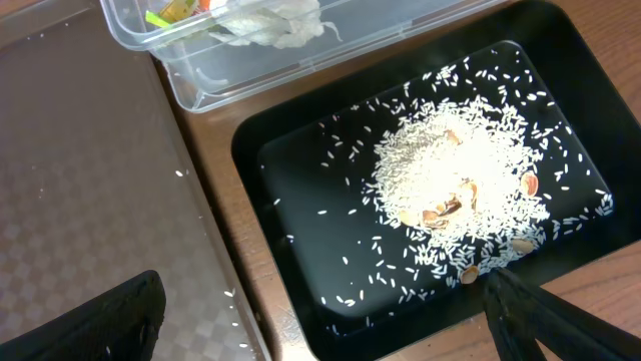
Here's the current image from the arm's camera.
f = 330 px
fingertip offset to the black tray at (531, 24):
17.0 centimeters to the right, then 7.7 centimeters up, then 21.5 centimeters forward.
